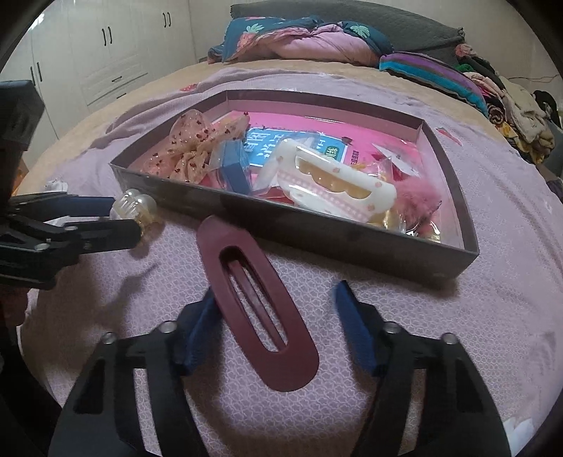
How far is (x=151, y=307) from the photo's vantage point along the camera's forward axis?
0.364 ft

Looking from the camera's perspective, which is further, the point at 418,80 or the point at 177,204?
the point at 418,80

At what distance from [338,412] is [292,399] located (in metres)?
0.025

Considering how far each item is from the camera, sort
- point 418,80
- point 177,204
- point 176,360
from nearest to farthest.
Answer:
point 176,360, point 177,204, point 418,80

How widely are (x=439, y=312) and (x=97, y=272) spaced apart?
0.819 feet

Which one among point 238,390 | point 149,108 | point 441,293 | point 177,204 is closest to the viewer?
point 238,390

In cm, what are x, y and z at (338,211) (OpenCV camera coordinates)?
(3.1, -1.1, 11.2)

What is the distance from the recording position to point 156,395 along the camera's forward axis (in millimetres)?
41

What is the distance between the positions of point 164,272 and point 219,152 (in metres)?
0.098

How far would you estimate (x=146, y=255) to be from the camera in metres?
0.137

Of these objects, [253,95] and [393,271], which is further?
[253,95]

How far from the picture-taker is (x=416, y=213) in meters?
0.124

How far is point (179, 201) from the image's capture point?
0.469 feet

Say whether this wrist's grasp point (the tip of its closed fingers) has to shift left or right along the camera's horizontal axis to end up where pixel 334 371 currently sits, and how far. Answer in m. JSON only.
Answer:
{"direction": "right", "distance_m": 0.026}

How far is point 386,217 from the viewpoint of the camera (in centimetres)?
12.5

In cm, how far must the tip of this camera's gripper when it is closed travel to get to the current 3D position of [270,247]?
2.8

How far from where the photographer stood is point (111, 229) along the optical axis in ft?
0.322

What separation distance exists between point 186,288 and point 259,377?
2.66 inches

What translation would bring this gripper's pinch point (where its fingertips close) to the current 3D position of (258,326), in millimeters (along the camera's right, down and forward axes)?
(-12, 13, -25)

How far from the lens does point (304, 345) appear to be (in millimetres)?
92

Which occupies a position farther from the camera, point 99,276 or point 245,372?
point 99,276

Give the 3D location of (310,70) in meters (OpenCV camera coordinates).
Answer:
(0.114, -0.583, 0.622)

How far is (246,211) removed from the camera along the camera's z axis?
0.122 meters

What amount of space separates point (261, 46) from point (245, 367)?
1.369 meters

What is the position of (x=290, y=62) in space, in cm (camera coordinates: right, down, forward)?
(5.6, -84.1, 83.2)

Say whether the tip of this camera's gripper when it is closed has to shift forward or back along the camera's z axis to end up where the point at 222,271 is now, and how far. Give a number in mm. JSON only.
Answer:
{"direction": "back", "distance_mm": 19}
